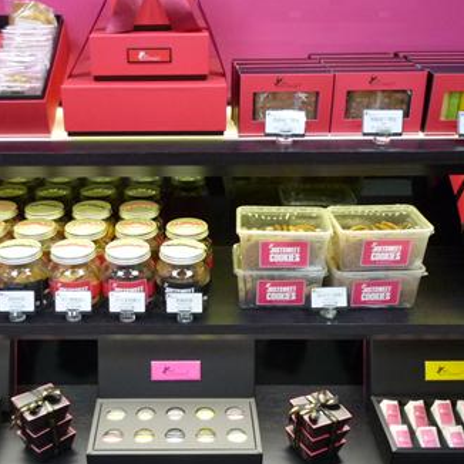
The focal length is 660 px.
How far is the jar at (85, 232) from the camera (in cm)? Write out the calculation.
Edges: (64, 235), (110, 235)
Real size: about 9.3 cm
Size in pixels = 110 - 64 = 46 px
Depth = focal length * real size / size in pixels = 660 * 9.3 / 46 = 133.4 cm
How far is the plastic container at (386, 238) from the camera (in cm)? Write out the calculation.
Edges: (332, 236), (432, 234)
Real size: about 18.3 cm
Size in pixels = sqrt((432 - 332)^2 + (236 - 234)^2) = 100 px
Depth = focal length * real size / size in pixels = 660 * 18.3 / 100 = 120.8 cm
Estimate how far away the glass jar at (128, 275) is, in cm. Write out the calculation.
Edges: (128, 238), (128, 321)
Real size: about 15.5 cm
Size in pixels = 321 - 238 = 83 px
Depth = focal length * real size / size in pixels = 660 * 15.5 / 83 = 123.3 cm
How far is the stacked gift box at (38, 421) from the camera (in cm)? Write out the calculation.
Edges: (33, 388), (57, 455)
Real size: about 15.5 cm
Size in pixels = sqrt((57 - 33)^2 + (455 - 388)^2) = 71 px
Depth = focal length * real size / size in pixels = 660 * 15.5 / 71 = 144.1 cm
